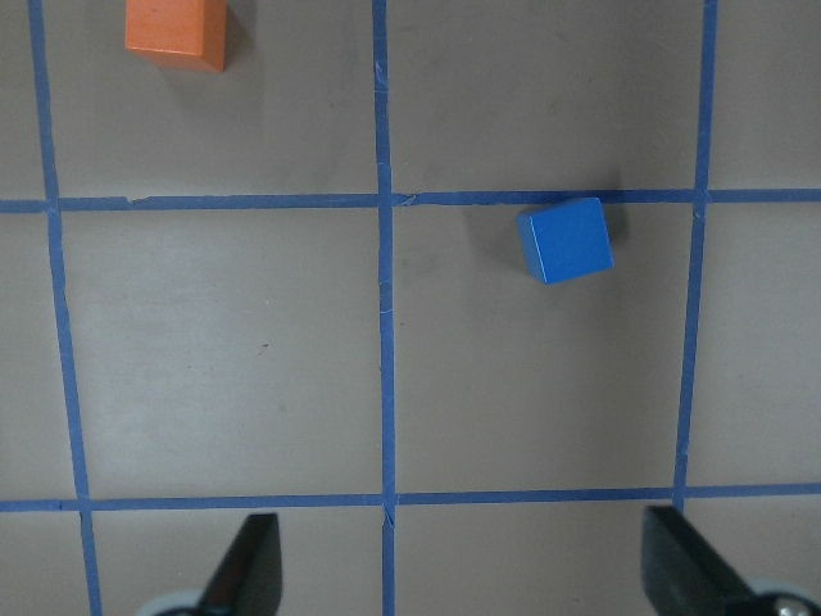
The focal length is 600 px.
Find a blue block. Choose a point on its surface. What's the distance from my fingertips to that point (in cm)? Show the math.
Where the fingertips would meet: at (457, 522), depth ≈ 16.0 cm
Blue block: at (566, 243), depth ≈ 40.4 cm
Ahead = object depth - fingertip depth = 40.4 - 16.0 = 24.4 cm
Right of the fingertips ≈ 9.2 cm
Down from the fingertips ≈ -10.2 cm
Total distance = √(ahead² + right² + down²) = √(24.4² + 9.2² + (-10.2)²) = 28.0 cm
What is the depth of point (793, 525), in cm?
49.8
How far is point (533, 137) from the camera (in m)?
0.441
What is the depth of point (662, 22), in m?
0.429
